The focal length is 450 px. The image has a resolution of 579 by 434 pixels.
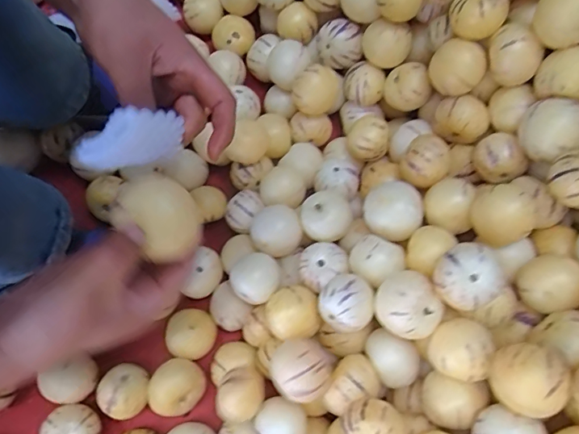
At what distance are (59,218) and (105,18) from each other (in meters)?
0.171

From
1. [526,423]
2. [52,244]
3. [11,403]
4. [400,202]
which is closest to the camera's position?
[526,423]

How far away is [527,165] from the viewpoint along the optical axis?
409 mm

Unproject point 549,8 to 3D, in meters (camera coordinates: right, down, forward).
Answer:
(0.217, -0.174, 0.379)

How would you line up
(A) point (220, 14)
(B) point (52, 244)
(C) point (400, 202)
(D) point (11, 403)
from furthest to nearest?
(A) point (220, 14) > (D) point (11, 403) > (C) point (400, 202) > (B) point (52, 244)

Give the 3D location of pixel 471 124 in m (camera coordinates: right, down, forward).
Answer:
(0.175, -0.089, 0.437)

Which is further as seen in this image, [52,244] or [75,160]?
[75,160]

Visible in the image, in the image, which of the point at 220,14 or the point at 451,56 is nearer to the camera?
the point at 451,56

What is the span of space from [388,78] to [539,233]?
21.4cm

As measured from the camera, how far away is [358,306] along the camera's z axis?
38.1 centimetres

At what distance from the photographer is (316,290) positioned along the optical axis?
1.407 feet

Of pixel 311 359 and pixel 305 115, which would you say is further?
pixel 305 115

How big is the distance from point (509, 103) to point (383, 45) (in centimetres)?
13.9

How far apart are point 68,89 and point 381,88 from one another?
30.7 centimetres

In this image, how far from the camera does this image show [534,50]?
0.388 metres

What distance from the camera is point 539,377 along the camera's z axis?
12.00 inches

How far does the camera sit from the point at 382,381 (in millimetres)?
409

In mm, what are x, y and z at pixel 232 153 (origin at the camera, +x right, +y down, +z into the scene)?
(-59, -66, 473)

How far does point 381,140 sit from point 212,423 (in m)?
0.334

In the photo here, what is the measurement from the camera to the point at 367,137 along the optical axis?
0.472 meters

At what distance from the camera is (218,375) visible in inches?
17.71

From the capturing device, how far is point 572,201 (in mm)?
360

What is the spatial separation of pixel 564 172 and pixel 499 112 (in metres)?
0.099
